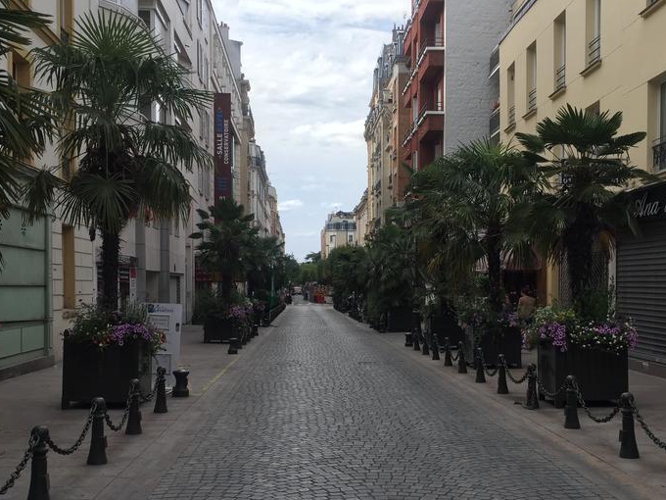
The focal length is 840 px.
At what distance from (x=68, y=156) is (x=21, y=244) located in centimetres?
520

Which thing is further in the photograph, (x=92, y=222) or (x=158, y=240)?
(x=158, y=240)

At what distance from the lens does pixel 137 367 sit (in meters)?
12.0

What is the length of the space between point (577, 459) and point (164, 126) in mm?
7526

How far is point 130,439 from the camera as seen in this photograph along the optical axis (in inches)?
383

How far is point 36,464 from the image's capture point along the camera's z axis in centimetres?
661

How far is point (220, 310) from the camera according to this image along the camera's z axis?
2784cm

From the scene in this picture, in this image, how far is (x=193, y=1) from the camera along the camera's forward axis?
4264 centimetres

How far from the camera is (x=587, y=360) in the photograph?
12.0 m

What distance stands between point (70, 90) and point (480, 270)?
16519 mm

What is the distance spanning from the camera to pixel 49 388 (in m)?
14.4

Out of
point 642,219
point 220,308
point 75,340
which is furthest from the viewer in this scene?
point 220,308

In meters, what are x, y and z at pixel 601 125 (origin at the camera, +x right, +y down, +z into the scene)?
(4.09, -1.90, 12.76)

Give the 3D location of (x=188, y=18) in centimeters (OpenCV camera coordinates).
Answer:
(-689, -1106, 4119)

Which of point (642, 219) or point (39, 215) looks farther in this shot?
point (642, 219)

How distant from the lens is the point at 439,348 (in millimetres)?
23504

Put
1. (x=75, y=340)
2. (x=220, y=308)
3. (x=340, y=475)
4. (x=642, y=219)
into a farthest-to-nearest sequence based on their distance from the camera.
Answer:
(x=220, y=308)
(x=642, y=219)
(x=75, y=340)
(x=340, y=475)

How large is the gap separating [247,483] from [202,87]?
39692 mm

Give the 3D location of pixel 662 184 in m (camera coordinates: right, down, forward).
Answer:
(6.35, -1.25, 16.04)

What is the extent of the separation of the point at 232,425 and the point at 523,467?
4.12 meters

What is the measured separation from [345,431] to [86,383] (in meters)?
3.99

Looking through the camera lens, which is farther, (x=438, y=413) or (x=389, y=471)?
(x=438, y=413)

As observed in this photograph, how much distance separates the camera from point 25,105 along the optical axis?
6.38 m
